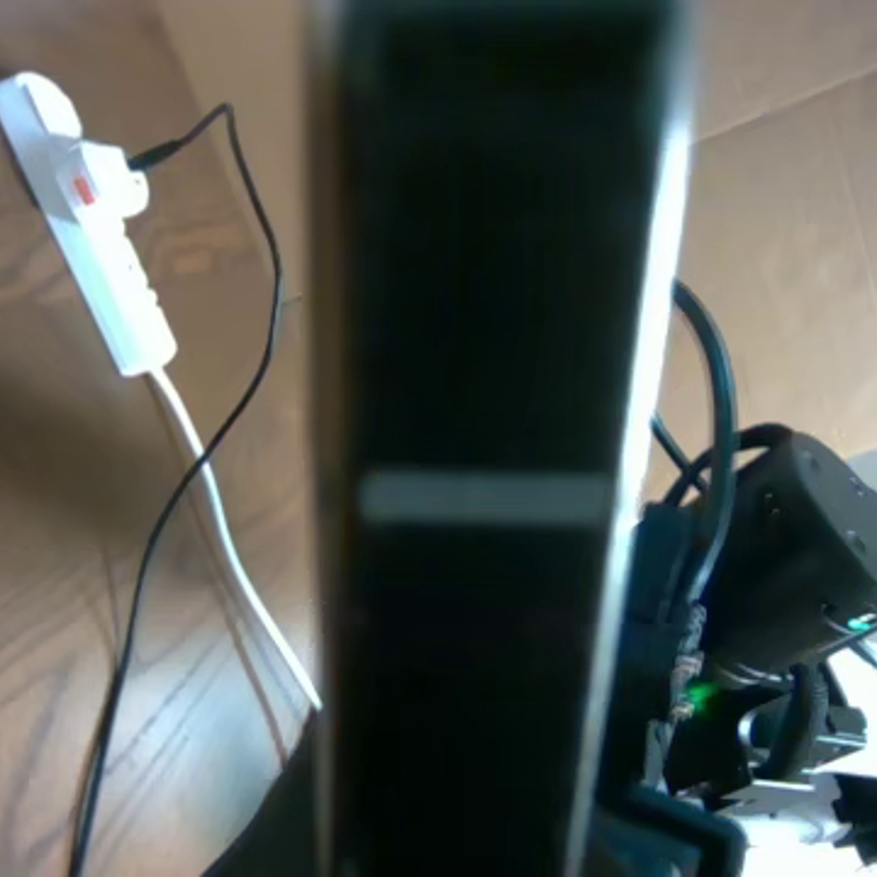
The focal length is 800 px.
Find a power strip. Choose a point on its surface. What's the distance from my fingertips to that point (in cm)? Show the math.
Where the fingertips would meet: at (417, 719), depth: about 9.5 cm
Power strip: at (91, 193), depth: about 50.9 cm
Forward = object depth - fingertip depth = 50.9 - 9.5 = 41.4 cm
Right of the fingertips: about -21.5 cm
Down from the fingertips: about -19.2 cm
Total distance = sqrt(forward^2 + right^2 + down^2) = sqrt(41.4^2 + (-21.5)^2 + (-19.2)^2) = 50.4 cm
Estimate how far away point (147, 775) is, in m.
0.443
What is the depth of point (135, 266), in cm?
58.6
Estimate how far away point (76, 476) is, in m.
0.474
